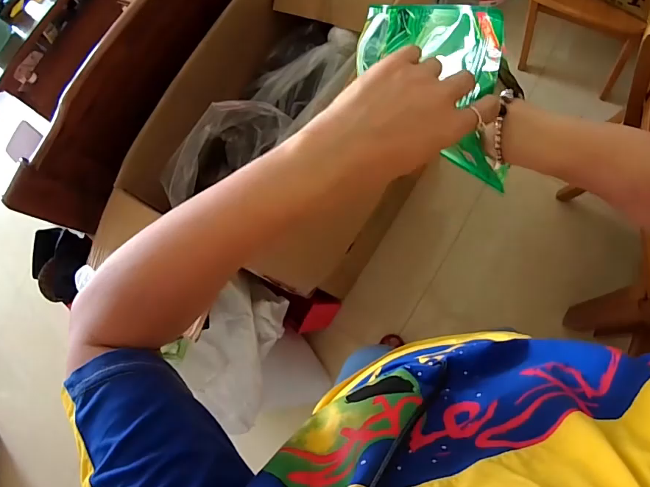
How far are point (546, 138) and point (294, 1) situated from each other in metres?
0.81

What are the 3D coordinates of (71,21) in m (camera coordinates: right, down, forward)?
(-1.326, -1.087, 1.834)

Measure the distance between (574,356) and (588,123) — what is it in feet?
0.65

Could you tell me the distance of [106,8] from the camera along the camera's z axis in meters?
1.84

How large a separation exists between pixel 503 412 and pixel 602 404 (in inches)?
2.85

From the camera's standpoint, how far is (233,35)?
90.3 cm

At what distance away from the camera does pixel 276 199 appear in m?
0.28

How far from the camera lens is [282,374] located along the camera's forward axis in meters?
1.17

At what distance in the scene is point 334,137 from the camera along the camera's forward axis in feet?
0.92

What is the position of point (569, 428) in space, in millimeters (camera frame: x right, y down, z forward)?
(147, 118, 232)

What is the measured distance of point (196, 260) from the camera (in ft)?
0.94

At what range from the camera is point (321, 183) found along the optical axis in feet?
0.93

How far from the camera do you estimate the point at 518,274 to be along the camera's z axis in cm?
138.1

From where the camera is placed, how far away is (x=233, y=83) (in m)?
1.01

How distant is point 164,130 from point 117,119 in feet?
0.36

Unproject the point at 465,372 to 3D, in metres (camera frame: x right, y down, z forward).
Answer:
(0.122, 0.116, 0.375)
